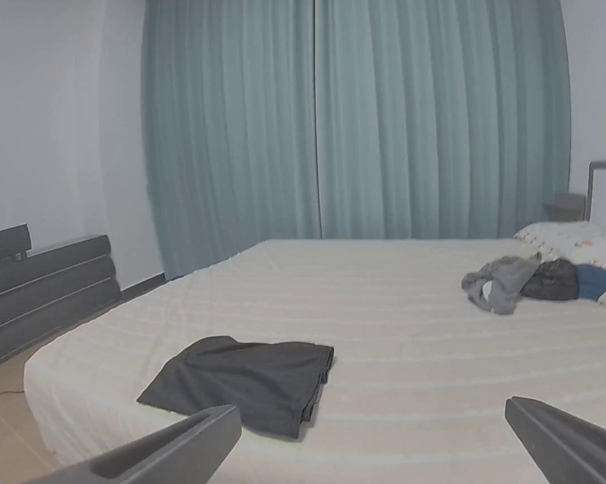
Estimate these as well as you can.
At what distance from the camera does the point at (541, 155) appear, in feet? No need to be exact. Tell me briefly.
Answer: 5 feet or so.
I'm wondering how far the point at (371, 462) is from the point at (214, 383). [feet] No need to be exact. Tell me briefly.
Answer: Around 1 foot, point to point.
Which is farther away in this picture, the point at (488, 131) or the point at (308, 21)? Tell me briefly.
Answer: The point at (308, 21), by depth.
how much farther is the point at (283, 209) compared to the point at (214, 383)
[feet] No need to be exact. Answer in a sentence.
Answer: Depth difference is 5 feet.
